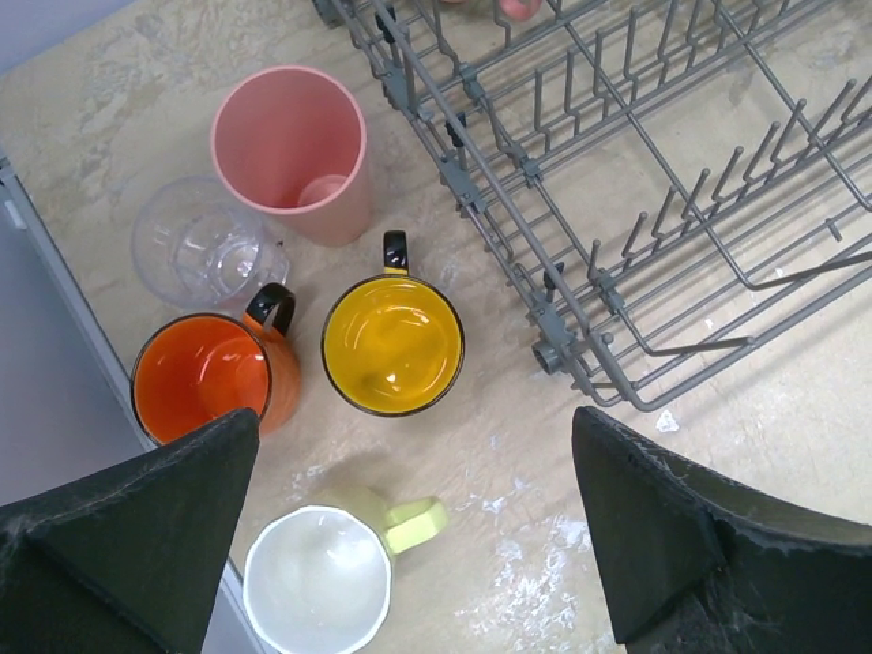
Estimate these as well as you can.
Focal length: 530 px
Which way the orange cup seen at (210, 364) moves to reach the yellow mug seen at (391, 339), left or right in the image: right.
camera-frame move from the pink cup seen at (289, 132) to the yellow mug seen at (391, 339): 62 millimetres right, 137 millimetres down and 59 millimetres forward
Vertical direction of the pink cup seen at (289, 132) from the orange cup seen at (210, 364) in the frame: up
